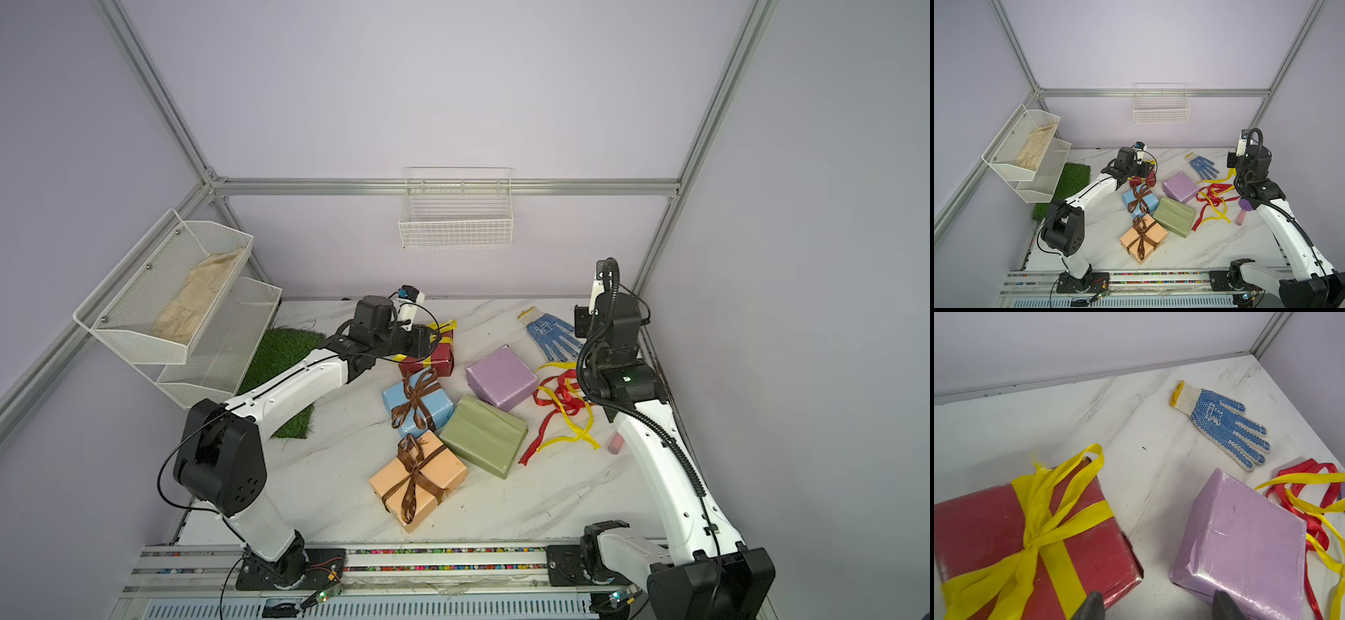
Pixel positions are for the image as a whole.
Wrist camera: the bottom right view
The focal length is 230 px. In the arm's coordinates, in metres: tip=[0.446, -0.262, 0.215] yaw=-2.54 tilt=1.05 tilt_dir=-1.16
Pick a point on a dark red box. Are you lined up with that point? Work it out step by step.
Dark red box: at (978, 535)
Spot straight below the gripper: (1109, 618)
Error right in the image ≈ -0.120 m
Error up in the image ≈ 0.052 m
Image right, in the arm's axes = (cos(yaw), sin(yaw)) = (cos(-2.54), sin(-2.54)) = (-0.824, -0.566)
Image up, in the arm's axes = (-sin(yaw), cos(yaw)) = (0.566, -0.824)
Move = error right * image right + error up * image up = -0.120 * (-0.824, -0.566) + 0.052 * (0.566, -0.824) = (0.128, 0.025) m
Goal = tip + move = (0.446, -0.262) + (0.128, 0.025) = (0.574, -0.237) m
Length of the move = sqrt(0.128^2 + 0.025^2) = 0.130 m
Lined up (within 0.02 m)? 0.130 >= 0.02, so no
